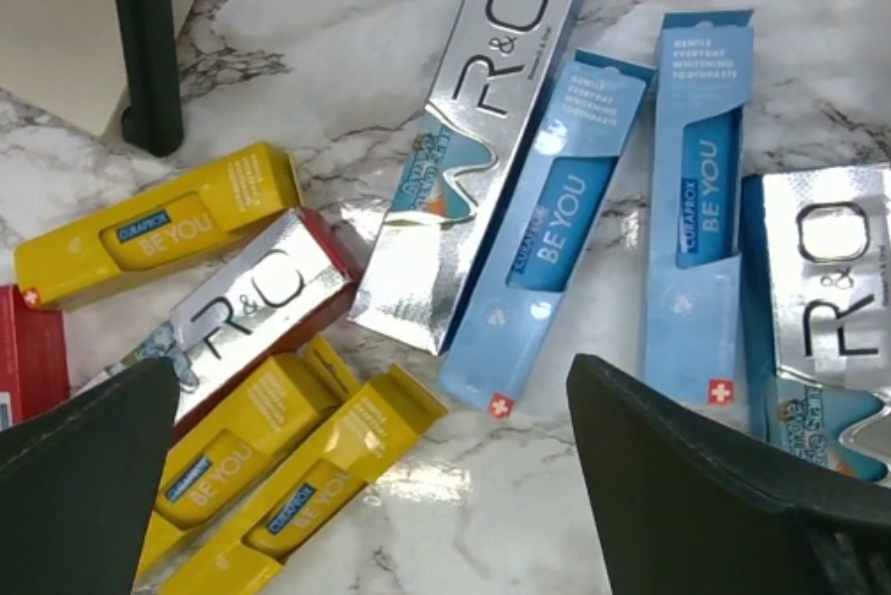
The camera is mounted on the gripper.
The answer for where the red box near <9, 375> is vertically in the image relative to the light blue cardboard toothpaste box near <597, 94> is down.
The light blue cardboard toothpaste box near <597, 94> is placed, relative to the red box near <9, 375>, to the right in this shot.
